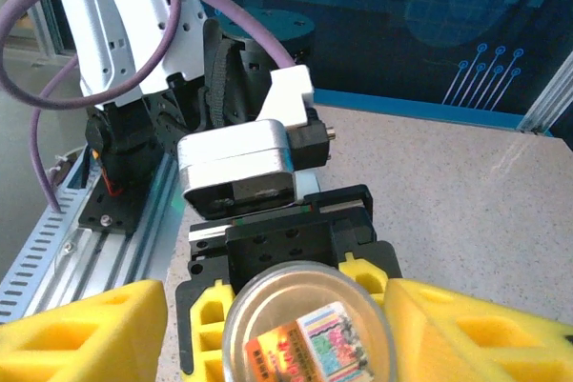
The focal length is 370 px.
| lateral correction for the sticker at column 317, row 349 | right |
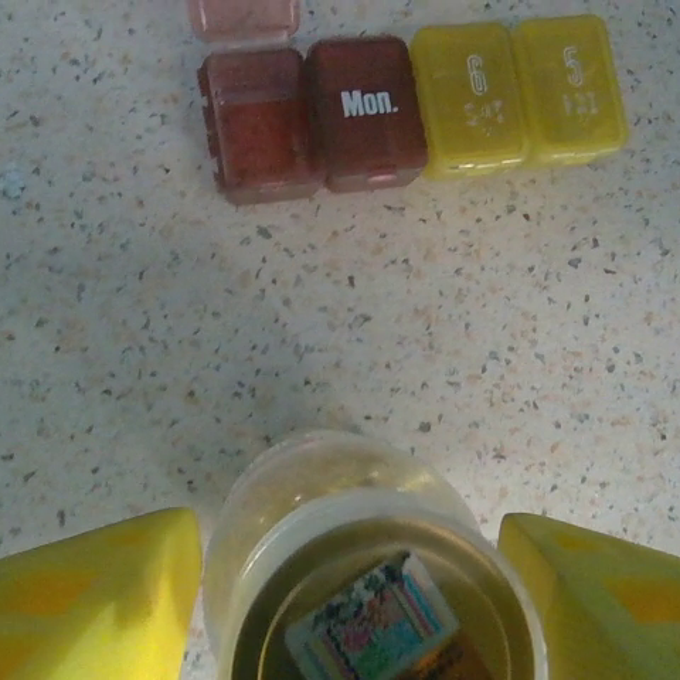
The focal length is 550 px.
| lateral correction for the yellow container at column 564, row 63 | right |
